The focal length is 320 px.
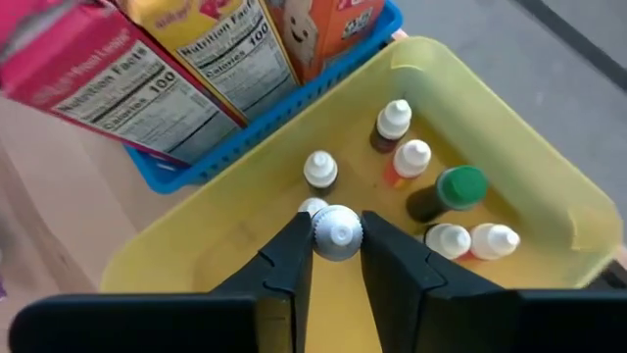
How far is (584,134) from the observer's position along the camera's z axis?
1081 mm

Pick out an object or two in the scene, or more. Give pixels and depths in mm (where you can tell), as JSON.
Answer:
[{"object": "yellow bin", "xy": [549, 196], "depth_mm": 142}, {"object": "white-capped bottle", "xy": [337, 232], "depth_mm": 91}, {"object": "blue bin", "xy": [186, 169]}]

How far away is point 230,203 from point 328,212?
0.257ft

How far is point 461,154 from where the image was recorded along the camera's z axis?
0.186 meters

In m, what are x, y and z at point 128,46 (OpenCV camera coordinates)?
(-0.056, -0.040, 0.098)

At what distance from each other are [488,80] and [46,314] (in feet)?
4.412

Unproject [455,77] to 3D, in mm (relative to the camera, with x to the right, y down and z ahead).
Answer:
(68, -46, 150)

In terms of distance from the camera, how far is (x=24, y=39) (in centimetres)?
8.4

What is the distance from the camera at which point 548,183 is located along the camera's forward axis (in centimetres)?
13.9

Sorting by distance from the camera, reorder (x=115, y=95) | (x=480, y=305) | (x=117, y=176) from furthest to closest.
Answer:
(x=117, y=176) > (x=115, y=95) > (x=480, y=305)

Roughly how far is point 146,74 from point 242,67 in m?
0.042

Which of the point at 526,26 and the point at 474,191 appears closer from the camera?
the point at 474,191

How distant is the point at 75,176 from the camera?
8.04 inches

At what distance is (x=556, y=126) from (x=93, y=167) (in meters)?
1.341

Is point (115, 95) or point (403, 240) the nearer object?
point (403, 240)

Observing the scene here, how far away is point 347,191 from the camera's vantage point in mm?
198

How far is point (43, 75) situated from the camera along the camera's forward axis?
0.292 ft

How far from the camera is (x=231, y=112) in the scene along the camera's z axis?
0.549 feet
